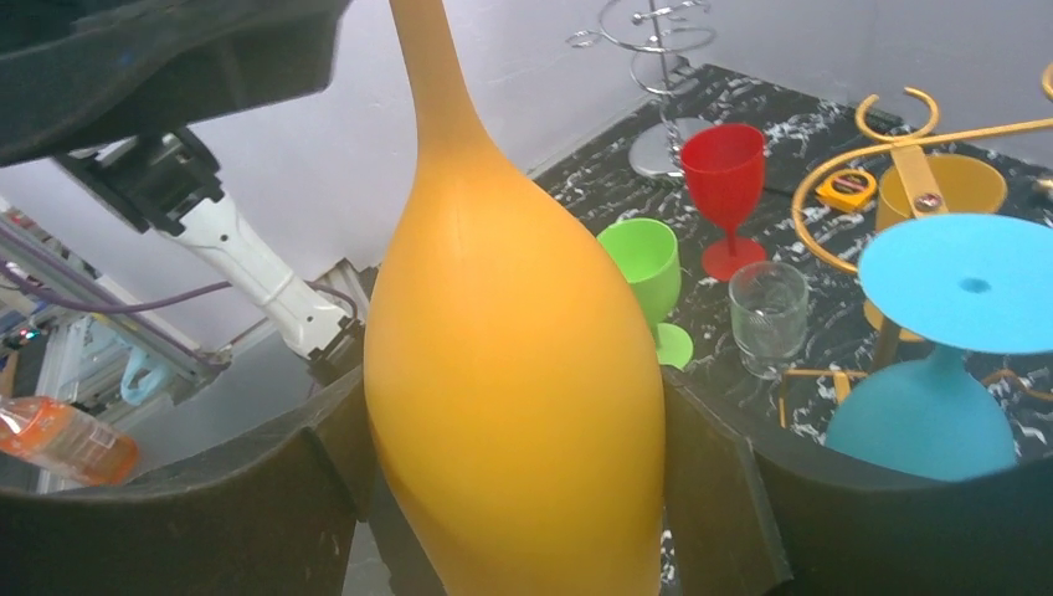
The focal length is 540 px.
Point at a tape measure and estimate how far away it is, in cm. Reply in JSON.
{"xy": [846, 189], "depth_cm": 65.8}
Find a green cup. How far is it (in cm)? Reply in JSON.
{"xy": [637, 241], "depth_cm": 53.4}
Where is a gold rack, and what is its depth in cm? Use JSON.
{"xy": [900, 145], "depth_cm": 25.2}
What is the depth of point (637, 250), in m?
0.537
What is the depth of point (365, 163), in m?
0.869
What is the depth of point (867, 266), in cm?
21.2
